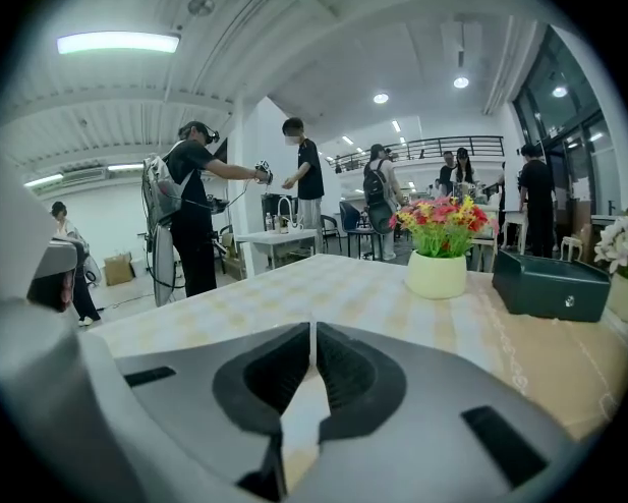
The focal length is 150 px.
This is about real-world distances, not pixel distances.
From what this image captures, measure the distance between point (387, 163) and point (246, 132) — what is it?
1801mm

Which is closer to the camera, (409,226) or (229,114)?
(409,226)

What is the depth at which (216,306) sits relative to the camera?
10.06 inches

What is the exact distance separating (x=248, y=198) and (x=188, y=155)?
1073mm

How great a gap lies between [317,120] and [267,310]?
8.247 metres

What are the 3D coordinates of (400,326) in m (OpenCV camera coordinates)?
(0.114, 0.099, 0.177)

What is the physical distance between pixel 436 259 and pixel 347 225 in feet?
5.641

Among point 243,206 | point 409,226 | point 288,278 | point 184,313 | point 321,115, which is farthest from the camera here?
point 321,115

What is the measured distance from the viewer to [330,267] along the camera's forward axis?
46.2 centimetres

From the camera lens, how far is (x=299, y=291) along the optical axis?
316 millimetres

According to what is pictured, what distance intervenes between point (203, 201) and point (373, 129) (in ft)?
24.746

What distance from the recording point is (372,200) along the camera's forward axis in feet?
5.884

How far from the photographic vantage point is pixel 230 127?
6.552 feet

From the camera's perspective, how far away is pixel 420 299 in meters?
0.228

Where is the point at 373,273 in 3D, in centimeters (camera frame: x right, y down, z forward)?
(15.1, 5.6, 37.7)

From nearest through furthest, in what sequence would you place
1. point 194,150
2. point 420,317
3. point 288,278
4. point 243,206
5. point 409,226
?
1. point 420,317
2. point 409,226
3. point 288,278
4. point 194,150
5. point 243,206

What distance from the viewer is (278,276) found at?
417 mm

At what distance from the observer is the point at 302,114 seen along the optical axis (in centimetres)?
541.3

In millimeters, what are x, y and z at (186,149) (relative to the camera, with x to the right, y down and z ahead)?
(-730, -586, 617)

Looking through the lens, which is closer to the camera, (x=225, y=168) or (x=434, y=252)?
(x=434, y=252)

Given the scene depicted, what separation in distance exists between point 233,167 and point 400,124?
7217 millimetres

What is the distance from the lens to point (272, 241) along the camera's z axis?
1.016m

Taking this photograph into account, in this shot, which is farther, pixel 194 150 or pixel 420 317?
pixel 194 150
